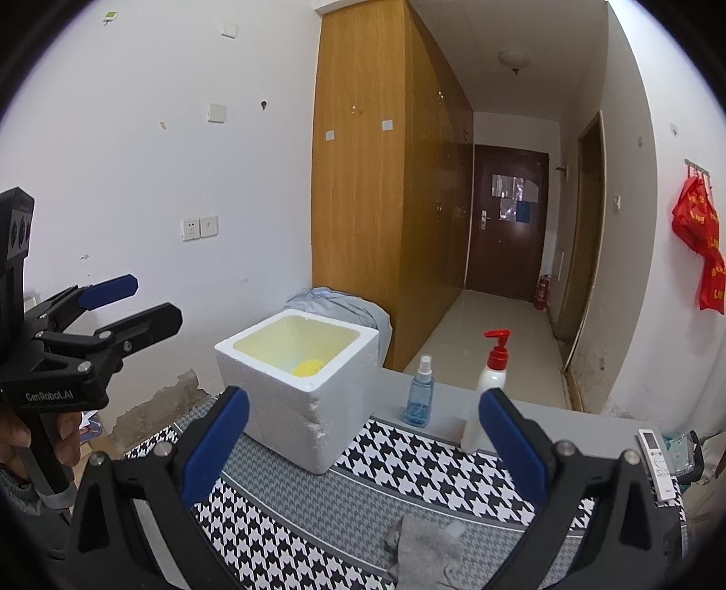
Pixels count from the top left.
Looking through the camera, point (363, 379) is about 393 mm away.
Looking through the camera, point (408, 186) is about 1352 mm away.
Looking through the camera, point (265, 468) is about 337 mm away.
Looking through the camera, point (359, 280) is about 1604 mm away.
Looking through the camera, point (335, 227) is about 1564 mm away.
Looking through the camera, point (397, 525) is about 243 mm away.
